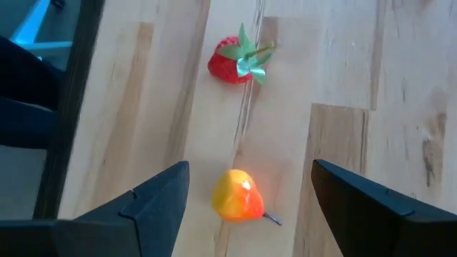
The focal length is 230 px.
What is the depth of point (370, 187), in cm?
7.5
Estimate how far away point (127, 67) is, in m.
0.184
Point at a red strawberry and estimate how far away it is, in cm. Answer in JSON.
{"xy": [221, 64], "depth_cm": 15.3}
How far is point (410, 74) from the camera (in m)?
0.157
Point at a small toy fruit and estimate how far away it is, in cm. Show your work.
Pixel: (237, 197)
Edge pixels: (223, 218), (260, 194)
Size in pixels = sqrt((260 - 223)^2 + (218 - 194)^2) = 44 px
Real size ≈ 2.7 cm
Depth = focal length * real size / size in pixels = 230 * 2.7 / 44 = 14.1 cm
